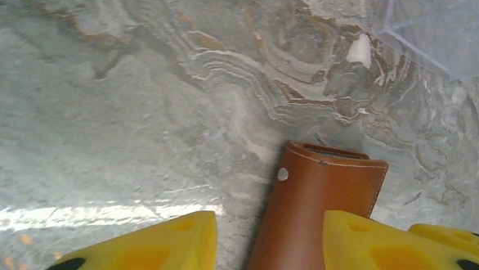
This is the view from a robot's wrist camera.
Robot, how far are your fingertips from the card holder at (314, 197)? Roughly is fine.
Approx. 7 cm.
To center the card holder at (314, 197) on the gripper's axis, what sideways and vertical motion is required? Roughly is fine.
Right: 2 cm and down: 4 cm.
